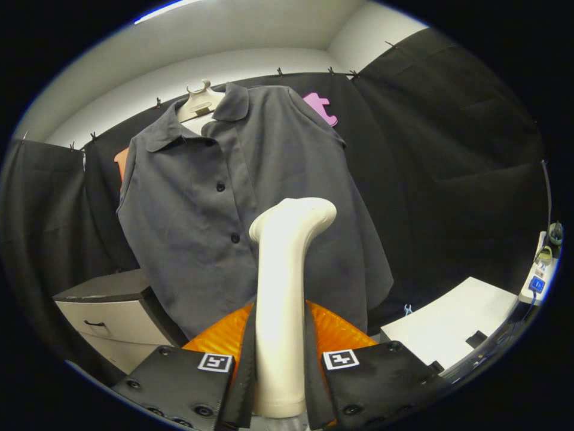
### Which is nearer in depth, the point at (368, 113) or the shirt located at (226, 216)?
shirt located at (226, 216)

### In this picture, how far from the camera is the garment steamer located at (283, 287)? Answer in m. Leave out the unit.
0.112

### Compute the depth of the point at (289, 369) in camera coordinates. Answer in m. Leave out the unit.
0.069

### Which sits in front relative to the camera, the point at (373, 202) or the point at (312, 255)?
point at (312, 255)

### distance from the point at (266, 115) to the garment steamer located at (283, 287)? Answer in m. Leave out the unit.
0.367

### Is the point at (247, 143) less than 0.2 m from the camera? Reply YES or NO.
NO

